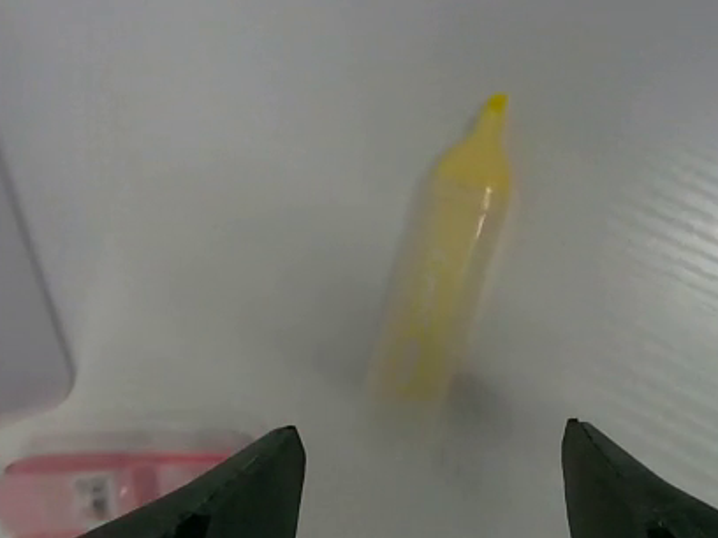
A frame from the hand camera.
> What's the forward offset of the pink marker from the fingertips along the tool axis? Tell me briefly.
The pink marker is 1.9 cm ahead.
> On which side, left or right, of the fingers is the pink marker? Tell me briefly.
Looks like left.
